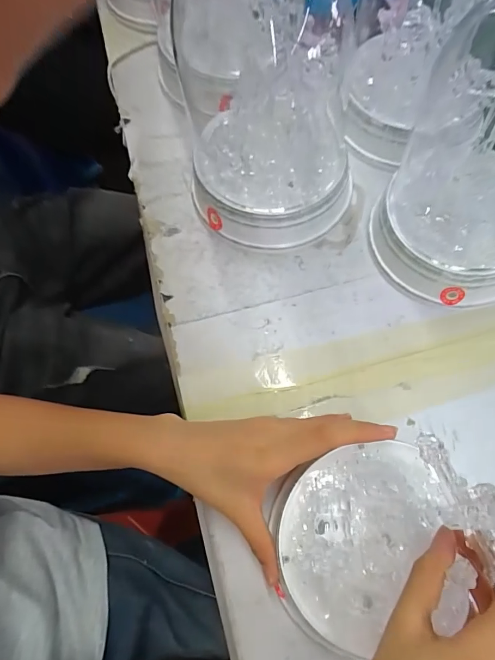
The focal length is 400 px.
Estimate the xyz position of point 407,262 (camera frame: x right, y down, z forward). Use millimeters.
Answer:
(138, -54, 339)

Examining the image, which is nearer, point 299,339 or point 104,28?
point 299,339

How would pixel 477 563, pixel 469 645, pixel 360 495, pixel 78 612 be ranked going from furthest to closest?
1. pixel 78 612
2. pixel 360 495
3. pixel 477 563
4. pixel 469 645

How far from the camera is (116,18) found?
22.57 inches

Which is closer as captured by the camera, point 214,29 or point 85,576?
point 85,576

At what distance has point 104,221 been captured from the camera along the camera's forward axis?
0.686 meters

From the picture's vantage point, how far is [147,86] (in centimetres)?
52.7

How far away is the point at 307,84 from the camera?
1.179 feet

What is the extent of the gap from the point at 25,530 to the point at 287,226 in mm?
390

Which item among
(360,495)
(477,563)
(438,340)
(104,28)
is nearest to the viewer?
(477,563)

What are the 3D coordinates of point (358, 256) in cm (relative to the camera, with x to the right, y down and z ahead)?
(10.6, -6.3, 38.0)

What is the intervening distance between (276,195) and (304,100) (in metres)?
0.075

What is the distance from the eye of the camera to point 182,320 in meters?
0.370

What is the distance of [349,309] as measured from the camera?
0.355m

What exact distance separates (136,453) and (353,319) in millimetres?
208

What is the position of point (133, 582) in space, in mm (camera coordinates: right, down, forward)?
(-118, 266, 389)

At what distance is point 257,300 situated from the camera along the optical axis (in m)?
0.372

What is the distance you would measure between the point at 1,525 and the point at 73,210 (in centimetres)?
46.2

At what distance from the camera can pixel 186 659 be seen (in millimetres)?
359

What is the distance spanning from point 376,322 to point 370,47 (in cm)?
28.3

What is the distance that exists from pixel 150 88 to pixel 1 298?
1.010ft

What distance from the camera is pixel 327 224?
0.387 meters

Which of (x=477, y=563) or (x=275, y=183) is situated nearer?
(x=477, y=563)
